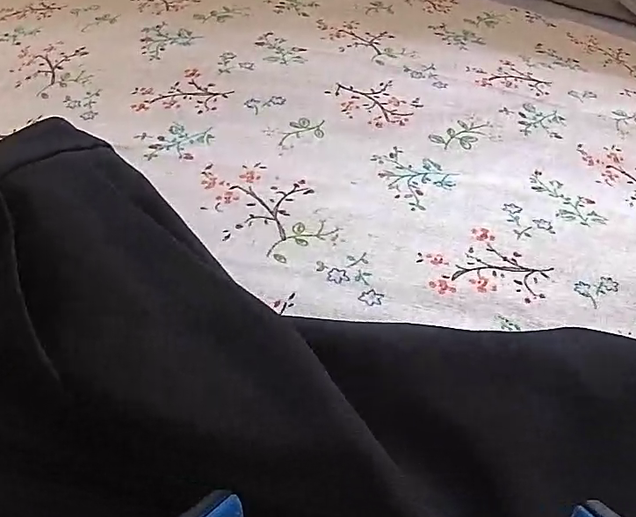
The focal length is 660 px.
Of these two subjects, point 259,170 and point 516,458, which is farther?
point 259,170

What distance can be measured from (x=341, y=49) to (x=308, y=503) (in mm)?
341

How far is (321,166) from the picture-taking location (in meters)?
0.331

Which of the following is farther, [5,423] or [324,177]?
[324,177]

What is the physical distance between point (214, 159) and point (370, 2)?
0.838 feet

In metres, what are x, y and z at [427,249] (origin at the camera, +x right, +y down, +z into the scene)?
(0.048, -0.004, 0.286)

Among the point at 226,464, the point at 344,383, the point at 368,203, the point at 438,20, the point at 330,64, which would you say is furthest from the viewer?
the point at 438,20

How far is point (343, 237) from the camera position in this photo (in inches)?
11.38

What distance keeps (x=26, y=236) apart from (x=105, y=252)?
0.032 meters

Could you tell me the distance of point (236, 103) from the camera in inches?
14.80

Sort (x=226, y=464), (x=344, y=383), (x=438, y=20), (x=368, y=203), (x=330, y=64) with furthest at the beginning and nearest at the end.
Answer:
(x=438, y=20)
(x=330, y=64)
(x=368, y=203)
(x=344, y=383)
(x=226, y=464)

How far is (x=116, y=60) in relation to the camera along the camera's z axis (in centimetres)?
41.2

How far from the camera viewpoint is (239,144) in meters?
0.343

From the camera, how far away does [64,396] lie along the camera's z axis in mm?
190

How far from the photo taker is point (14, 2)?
1.634 feet

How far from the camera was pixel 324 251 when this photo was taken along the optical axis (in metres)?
0.281

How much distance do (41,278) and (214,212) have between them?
0.353 ft

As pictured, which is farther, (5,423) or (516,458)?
(5,423)

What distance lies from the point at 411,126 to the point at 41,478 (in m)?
0.271

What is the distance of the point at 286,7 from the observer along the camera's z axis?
484 millimetres

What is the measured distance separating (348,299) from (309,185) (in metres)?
0.080

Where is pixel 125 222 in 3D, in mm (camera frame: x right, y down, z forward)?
(-65, -13, 215)

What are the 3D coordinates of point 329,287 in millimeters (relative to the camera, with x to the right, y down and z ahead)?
(5, 12, 263)
